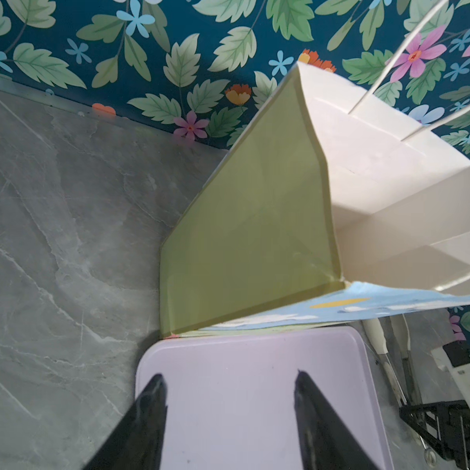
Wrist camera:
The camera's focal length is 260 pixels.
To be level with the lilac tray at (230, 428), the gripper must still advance 0.123 metres.
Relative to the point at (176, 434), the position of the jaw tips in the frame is higher.
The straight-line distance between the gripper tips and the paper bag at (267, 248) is 0.070 metres.
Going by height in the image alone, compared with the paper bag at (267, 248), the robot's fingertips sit lower.
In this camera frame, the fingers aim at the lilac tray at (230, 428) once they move down.
